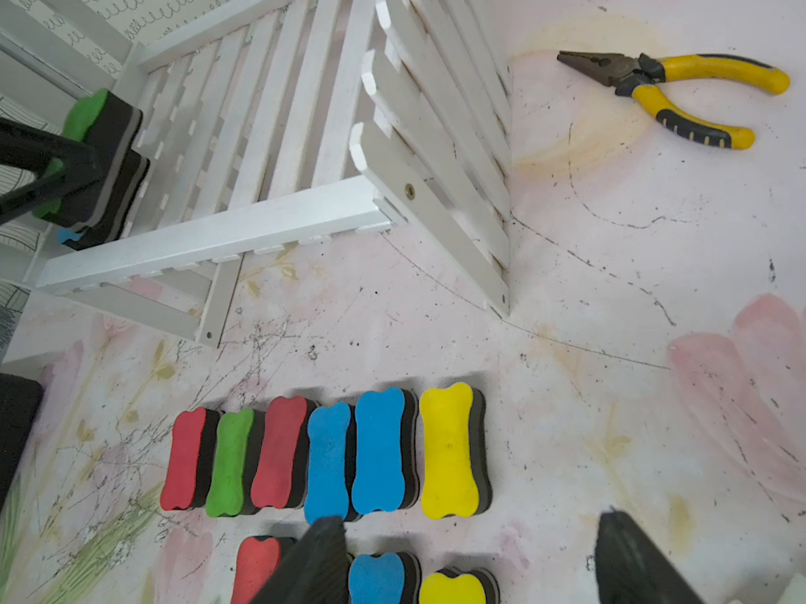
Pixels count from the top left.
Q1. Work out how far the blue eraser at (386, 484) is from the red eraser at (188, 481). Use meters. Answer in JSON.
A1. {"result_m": 0.181}

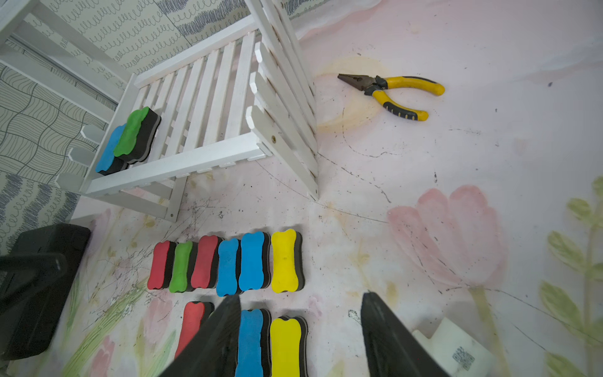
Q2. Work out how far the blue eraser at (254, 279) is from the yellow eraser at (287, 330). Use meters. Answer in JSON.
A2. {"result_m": 0.070}

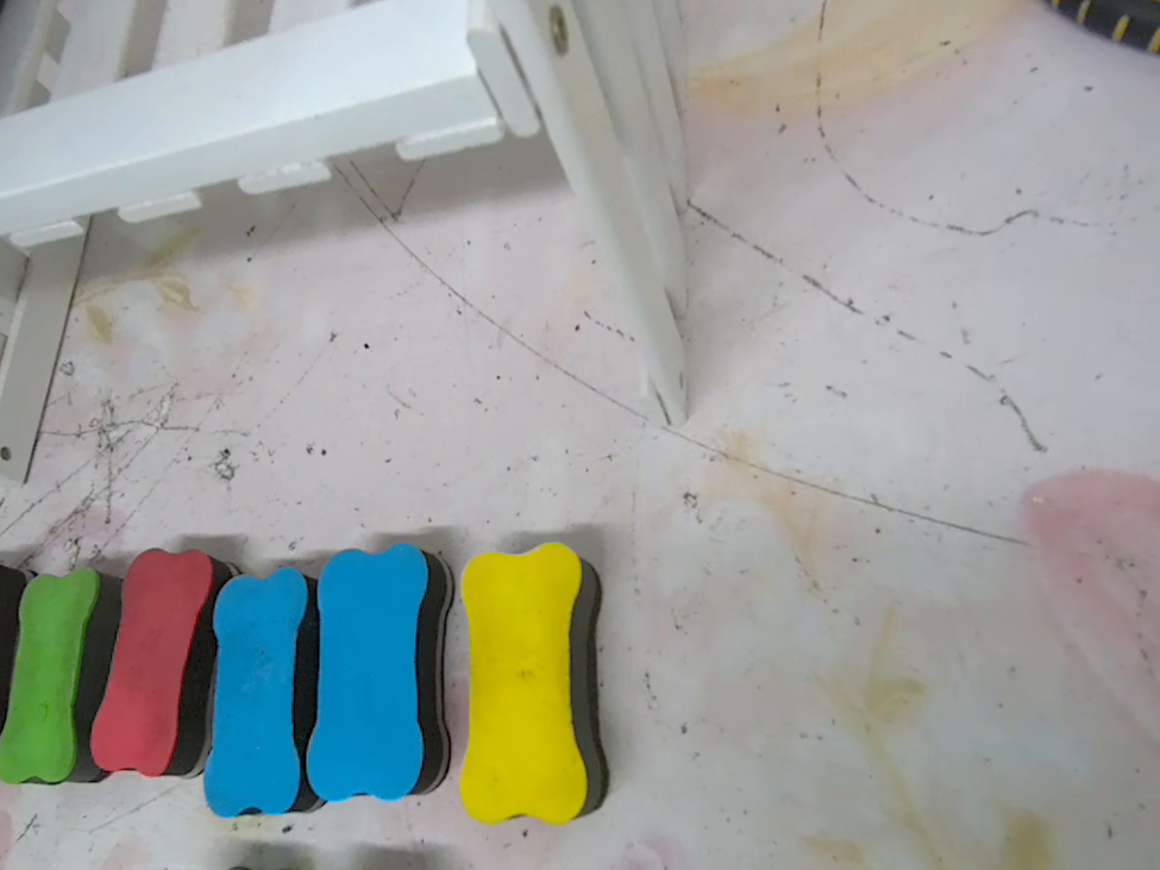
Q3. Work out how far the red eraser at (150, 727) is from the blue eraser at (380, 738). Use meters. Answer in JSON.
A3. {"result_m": 0.087}

